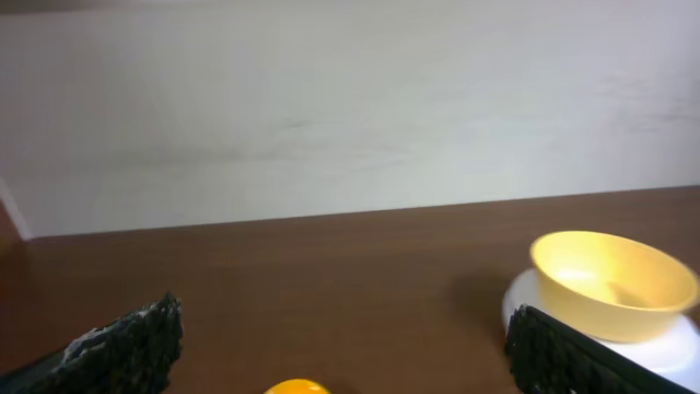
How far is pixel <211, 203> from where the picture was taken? Somewhere near 631 mm.
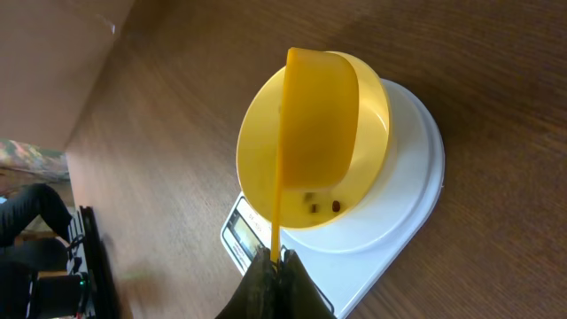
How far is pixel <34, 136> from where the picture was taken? Somewhere near 805 mm.
